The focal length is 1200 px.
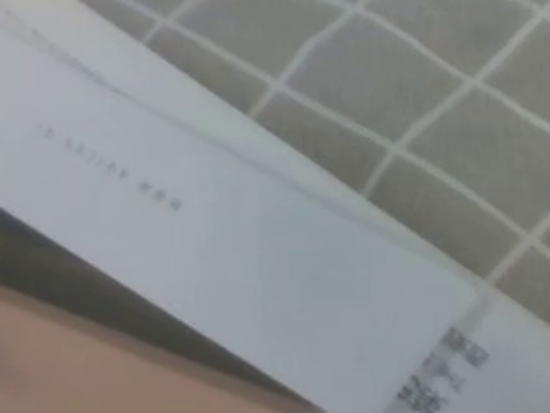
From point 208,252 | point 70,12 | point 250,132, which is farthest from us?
point 70,12

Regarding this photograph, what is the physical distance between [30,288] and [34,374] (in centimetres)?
2.7

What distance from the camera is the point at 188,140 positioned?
319 mm

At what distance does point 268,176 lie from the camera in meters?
0.31

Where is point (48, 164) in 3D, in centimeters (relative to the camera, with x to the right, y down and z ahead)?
(-5.8, -1.1, 31.9)

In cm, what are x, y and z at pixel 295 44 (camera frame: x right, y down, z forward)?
(0.7, -5.1, 38.3)

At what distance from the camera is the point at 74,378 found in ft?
0.92

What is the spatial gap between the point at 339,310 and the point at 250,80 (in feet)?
0.39

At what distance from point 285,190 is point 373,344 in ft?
0.17

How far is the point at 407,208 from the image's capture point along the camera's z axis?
334mm

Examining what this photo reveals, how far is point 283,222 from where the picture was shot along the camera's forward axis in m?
0.30

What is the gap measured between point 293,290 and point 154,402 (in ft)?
0.13

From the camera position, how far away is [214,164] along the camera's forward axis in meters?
0.31

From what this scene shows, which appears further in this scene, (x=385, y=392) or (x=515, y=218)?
(x=515, y=218)

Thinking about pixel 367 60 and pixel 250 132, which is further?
pixel 367 60

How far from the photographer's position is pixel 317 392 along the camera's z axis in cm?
26.7

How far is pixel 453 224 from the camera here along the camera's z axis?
32.9 cm

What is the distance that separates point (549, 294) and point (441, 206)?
0.04 meters

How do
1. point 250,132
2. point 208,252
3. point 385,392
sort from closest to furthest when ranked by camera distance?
1. point 385,392
2. point 208,252
3. point 250,132

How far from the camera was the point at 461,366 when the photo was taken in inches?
10.58

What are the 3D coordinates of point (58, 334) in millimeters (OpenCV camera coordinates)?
(-50, 30, 288)

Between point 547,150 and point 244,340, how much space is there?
0.382 ft

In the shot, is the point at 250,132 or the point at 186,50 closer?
the point at 250,132
